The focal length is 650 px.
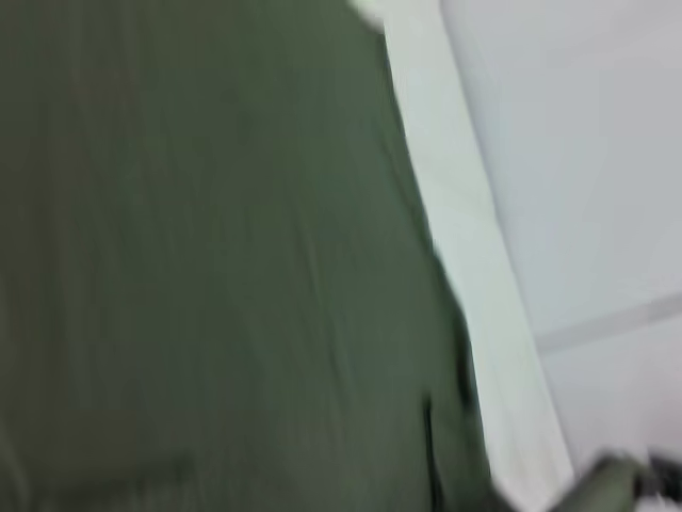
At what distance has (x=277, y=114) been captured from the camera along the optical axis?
45.1cm

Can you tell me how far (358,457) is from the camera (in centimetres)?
39.6

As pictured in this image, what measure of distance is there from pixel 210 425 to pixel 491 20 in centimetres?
88.4

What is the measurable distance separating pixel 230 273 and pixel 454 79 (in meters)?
0.747

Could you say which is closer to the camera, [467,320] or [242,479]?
[242,479]

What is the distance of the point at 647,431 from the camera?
2.690ft

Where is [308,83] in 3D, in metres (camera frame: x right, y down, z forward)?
(-0.020, -0.139, 0.513)

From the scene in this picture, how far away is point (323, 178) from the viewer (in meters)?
0.481

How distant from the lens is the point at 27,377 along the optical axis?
227 millimetres

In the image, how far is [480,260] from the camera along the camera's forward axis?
31.84 inches

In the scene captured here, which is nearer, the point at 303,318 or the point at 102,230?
the point at 102,230

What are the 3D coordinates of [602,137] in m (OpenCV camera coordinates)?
(0.367, -0.168, 0.893)

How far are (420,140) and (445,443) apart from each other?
1.199 ft

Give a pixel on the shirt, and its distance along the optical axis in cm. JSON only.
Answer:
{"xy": [213, 257], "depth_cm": 33.7}

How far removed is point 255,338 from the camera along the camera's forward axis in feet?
1.128

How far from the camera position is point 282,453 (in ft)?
1.088

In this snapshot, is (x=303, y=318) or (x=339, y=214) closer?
(x=303, y=318)

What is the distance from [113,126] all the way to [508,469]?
1.663 ft
